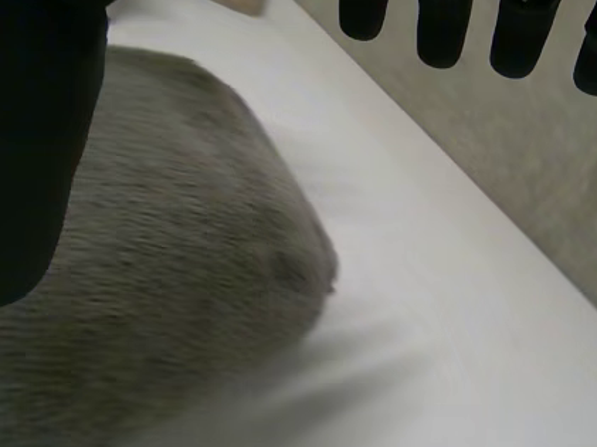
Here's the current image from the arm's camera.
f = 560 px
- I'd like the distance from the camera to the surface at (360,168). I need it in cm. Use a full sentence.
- Along the camera's viewing axis, the surface at (360,168) is 50.7 cm out.
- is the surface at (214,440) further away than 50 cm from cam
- no
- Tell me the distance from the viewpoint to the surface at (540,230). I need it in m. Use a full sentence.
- The distance between the lens and the surface at (540,230) is 0.659 m.
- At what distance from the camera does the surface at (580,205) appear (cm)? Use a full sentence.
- Along the camera's viewing axis, the surface at (580,205) is 62.8 cm out.
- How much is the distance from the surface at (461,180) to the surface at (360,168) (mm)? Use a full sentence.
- A straight line from the surface at (461,180) to the surface at (360,168) would be 223 mm long.
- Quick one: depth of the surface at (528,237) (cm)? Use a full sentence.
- From the lens, the surface at (528,237) is about 66.7 cm away.
